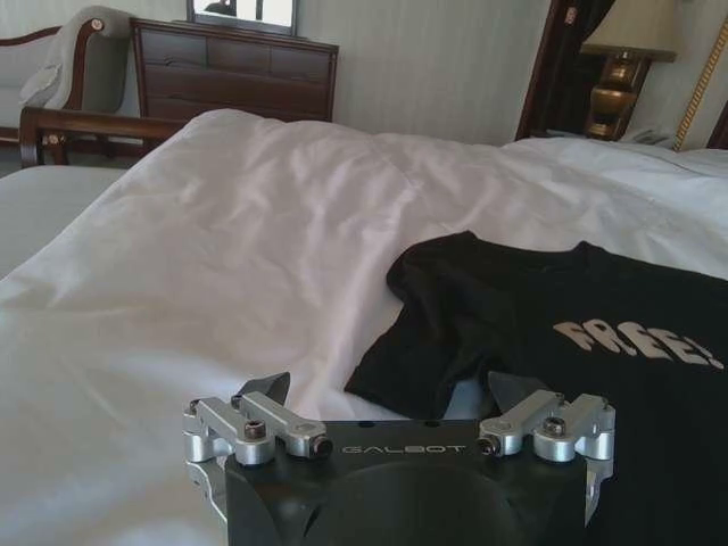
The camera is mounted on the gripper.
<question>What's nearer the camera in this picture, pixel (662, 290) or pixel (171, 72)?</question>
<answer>I'd say pixel (662, 290).</answer>
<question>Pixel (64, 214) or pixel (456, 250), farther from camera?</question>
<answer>Pixel (64, 214) is farther.</answer>
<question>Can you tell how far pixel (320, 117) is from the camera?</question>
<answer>Estimated at 2.83 m.</answer>
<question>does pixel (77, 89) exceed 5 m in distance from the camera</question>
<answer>No.</answer>
